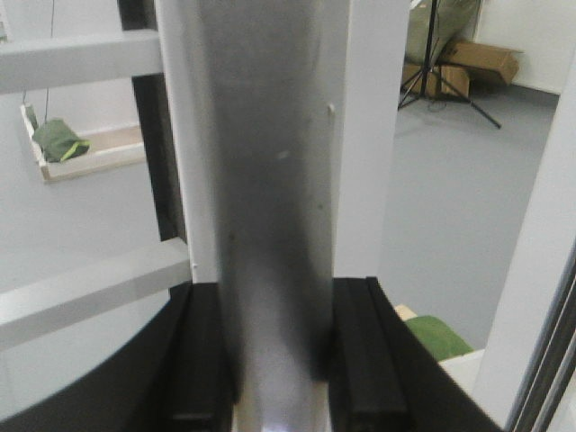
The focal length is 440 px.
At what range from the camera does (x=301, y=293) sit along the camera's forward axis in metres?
0.094

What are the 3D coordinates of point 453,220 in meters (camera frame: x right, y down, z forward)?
(0.743, 0.097, 1.897)

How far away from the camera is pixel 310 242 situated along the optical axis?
9.2 cm

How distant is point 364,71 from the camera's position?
23.3 cm

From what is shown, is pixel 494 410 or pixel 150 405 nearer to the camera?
pixel 150 405

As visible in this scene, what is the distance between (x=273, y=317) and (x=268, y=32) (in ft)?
0.186

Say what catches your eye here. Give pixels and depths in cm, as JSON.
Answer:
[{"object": "silver-grey pull handle", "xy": [280, 180], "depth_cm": 8.5}]

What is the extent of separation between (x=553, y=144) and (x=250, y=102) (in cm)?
35.2

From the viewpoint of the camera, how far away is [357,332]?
0.089m

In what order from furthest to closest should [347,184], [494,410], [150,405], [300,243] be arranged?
[494,410]
[347,184]
[300,243]
[150,405]

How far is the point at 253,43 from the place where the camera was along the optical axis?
0.243ft

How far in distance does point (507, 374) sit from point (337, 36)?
1.603ft

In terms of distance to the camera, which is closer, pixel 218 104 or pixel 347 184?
pixel 218 104

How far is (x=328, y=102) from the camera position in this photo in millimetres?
82

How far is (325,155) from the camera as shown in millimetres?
86

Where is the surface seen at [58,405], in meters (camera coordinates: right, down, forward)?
(-0.034, 0.032, 0.069)

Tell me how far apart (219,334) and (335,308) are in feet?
0.084

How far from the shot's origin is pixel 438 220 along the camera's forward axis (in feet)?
6.247
